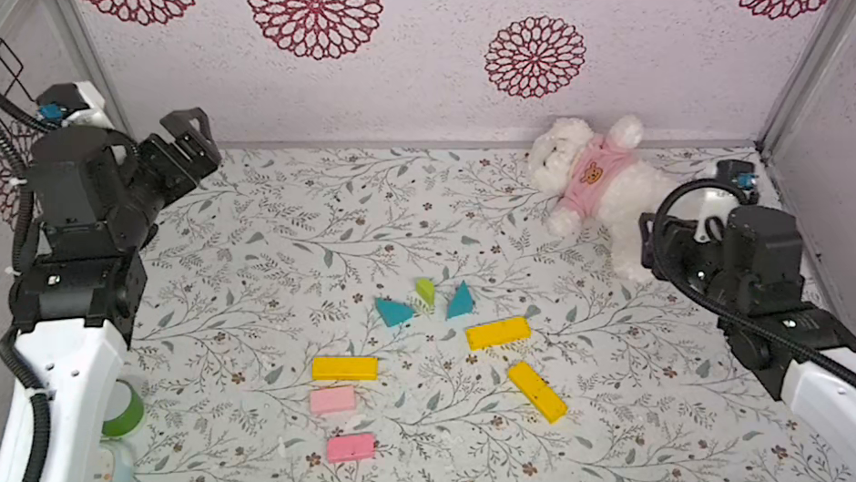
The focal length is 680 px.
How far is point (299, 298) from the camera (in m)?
1.04
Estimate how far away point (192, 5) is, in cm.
105.7
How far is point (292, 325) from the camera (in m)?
1.00
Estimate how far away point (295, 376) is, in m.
0.96
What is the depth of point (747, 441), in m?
0.89
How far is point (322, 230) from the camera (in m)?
1.12
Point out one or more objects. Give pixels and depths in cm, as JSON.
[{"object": "teal triangle block", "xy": [395, 313], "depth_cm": 102.2}, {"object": "hot pink block", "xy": [362, 448], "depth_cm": 88.0}, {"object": "yellow block", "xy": [327, 368], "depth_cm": 95.5}]
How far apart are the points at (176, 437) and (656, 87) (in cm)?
94.8
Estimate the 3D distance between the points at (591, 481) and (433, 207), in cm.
49.7
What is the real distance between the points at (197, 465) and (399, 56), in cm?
69.0
